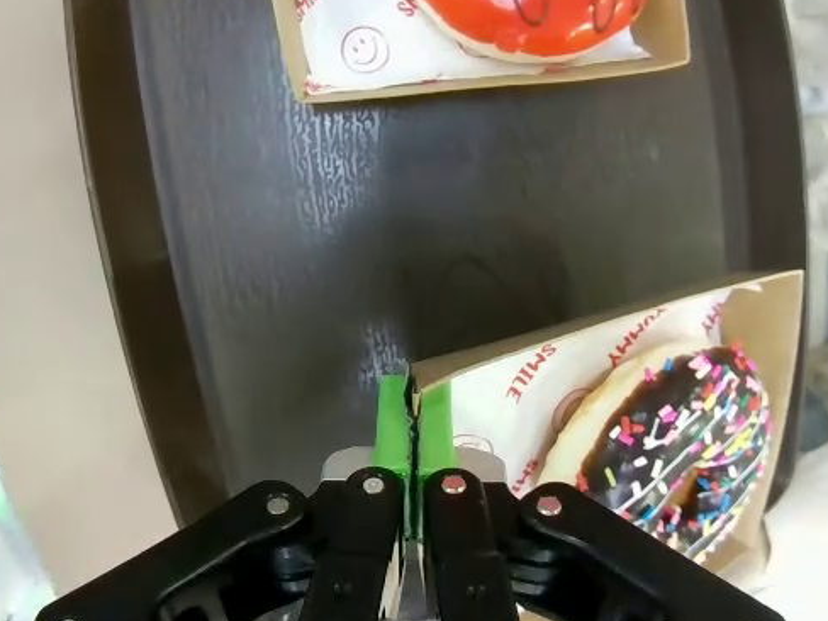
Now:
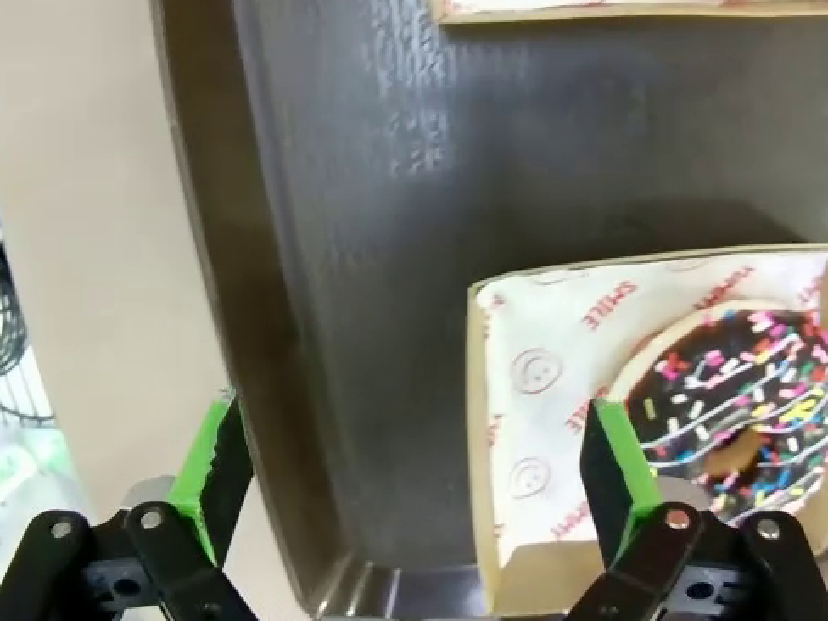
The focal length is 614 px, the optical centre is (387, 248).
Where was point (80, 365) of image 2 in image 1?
[16, 410]
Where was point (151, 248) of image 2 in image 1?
[78, 296]
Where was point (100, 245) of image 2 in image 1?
[31, 294]
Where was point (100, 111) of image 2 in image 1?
[28, 168]
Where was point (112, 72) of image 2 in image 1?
[38, 131]
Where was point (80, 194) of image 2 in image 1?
[11, 247]
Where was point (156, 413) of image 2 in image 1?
[90, 452]
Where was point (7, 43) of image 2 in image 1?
out of view
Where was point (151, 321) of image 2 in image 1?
[81, 365]
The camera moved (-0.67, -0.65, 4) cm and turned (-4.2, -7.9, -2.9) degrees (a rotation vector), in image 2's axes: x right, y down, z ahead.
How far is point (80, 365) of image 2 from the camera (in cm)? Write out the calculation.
Match in image 1: (16, 410)
Lens distortion: too large to triangulate
Depth ~ 45.9 cm
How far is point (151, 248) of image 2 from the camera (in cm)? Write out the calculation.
Match in image 1: (78, 296)
Lens distortion: too large to triangulate
Depth ~ 43.1 cm
